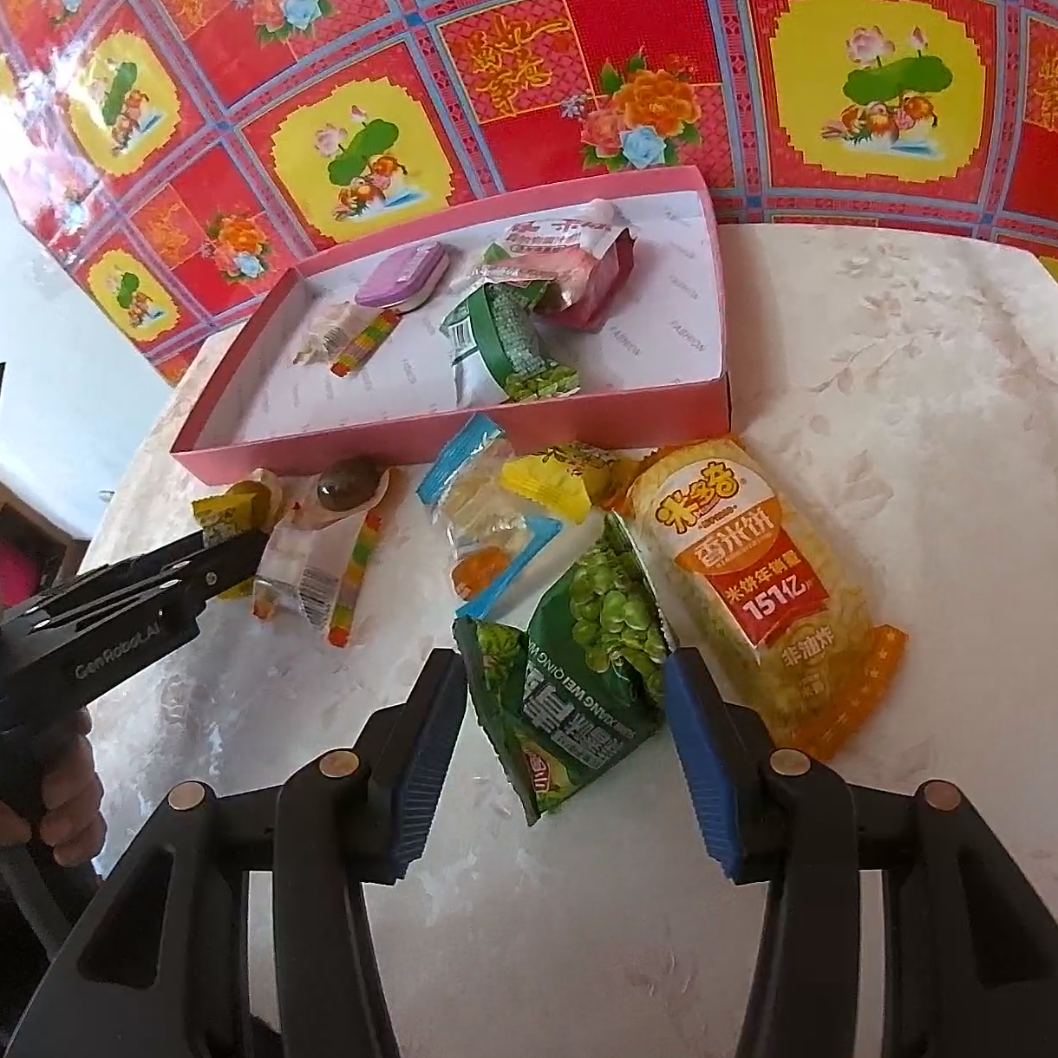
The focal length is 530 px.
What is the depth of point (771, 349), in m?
0.195
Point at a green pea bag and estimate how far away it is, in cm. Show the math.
Pixel: (585, 680)
Edges: (483, 729), (655, 615)
Size in the image = sqrt((655 - 483)^2 + (729 - 615)^2) = 206 px
Physical size: about 5.0 cm
Distance from the camera = focal length * physical size / size in the image = 530 * 5.0 / 206 = 12.9 cm
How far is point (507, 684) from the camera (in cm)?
12.3
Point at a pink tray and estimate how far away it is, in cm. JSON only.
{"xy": [429, 441], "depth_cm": 19.3}
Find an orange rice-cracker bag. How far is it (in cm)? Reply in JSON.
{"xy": [750, 576], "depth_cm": 13.0}
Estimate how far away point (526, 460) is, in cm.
16.3
